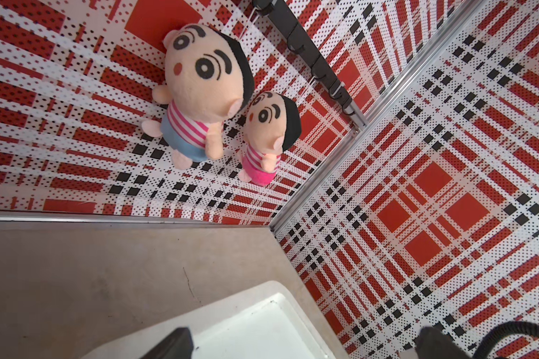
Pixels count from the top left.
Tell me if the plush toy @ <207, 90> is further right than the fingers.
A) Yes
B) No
B)

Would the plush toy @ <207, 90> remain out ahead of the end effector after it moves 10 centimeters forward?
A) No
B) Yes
B)

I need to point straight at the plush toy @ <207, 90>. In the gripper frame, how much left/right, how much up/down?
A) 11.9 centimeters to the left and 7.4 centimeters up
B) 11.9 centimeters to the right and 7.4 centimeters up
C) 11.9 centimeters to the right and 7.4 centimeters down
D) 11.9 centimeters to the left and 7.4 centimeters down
A)

